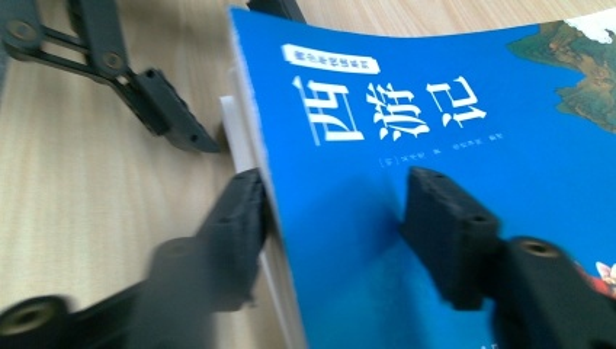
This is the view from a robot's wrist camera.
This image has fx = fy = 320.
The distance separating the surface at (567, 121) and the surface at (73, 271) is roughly 26.7 centimetres.
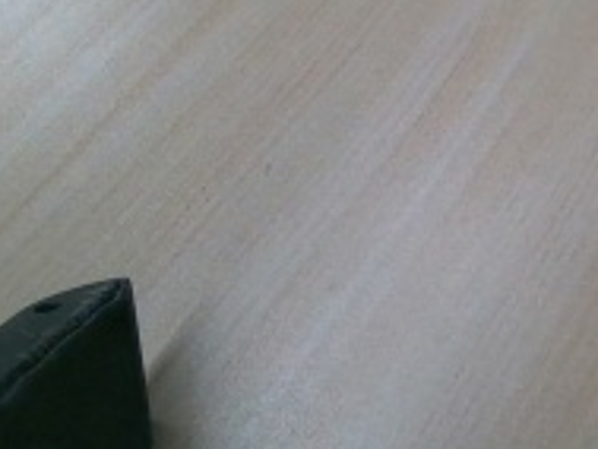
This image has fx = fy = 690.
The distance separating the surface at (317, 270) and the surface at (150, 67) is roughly 5.4 centimetres.
